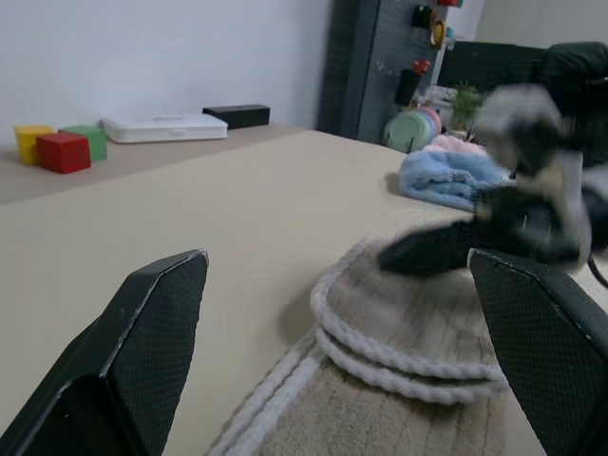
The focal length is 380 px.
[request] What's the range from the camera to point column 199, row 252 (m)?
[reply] about 0.099 m
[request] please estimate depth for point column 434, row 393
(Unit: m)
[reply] about 0.191 m
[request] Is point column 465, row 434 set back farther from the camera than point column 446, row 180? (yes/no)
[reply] no
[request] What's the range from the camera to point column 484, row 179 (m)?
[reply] about 0.538 m
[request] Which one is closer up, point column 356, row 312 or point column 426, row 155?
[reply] point column 356, row 312
